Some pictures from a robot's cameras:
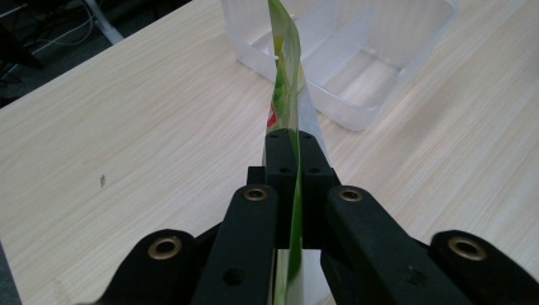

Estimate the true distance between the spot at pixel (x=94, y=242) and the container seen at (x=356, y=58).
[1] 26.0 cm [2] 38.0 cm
[2] 38.0 cm
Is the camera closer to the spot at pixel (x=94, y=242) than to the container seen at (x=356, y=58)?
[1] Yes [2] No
[1] Yes
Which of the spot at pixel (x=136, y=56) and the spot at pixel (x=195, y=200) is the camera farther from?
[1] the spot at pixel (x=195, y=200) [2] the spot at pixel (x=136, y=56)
[2] the spot at pixel (x=136, y=56)
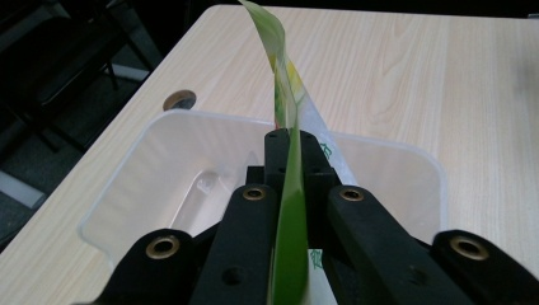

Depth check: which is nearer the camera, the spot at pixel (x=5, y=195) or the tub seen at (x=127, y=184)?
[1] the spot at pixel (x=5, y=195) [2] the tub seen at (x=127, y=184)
[2] the tub seen at (x=127, y=184)
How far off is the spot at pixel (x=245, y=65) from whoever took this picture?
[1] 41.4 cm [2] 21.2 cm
[1] 41.4 cm
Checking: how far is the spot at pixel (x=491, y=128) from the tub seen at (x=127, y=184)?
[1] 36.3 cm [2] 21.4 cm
[1] 36.3 cm
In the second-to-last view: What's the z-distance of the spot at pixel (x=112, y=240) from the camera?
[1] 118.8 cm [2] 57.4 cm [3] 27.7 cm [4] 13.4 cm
[3] 27.7 cm
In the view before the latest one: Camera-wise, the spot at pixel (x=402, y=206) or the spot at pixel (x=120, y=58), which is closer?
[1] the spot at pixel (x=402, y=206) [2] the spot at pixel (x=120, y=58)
[1] the spot at pixel (x=402, y=206)
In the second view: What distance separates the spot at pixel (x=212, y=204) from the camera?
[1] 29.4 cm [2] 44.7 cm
[1] 29.4 cm
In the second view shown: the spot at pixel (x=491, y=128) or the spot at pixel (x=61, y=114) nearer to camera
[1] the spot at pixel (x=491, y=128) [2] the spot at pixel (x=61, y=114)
[1] the spot at pixel (x=491, y=128)
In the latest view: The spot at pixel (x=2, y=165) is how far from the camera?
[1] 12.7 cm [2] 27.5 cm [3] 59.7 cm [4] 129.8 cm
[4] 129.8 cm
